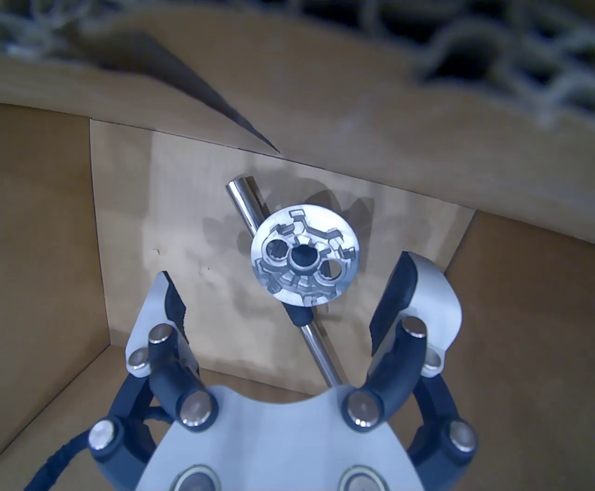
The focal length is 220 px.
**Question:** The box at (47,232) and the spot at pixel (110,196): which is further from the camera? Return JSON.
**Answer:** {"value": "spot at pixel (110,196)"}

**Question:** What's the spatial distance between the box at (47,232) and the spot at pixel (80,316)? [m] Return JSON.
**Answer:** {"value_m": 0.09}

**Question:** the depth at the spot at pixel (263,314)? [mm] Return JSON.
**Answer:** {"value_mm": 211}

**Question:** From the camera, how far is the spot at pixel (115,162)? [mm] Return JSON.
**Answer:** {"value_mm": 169}

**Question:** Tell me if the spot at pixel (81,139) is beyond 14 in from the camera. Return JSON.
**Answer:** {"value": false}

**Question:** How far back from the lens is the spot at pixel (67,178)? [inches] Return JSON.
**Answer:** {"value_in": 6}

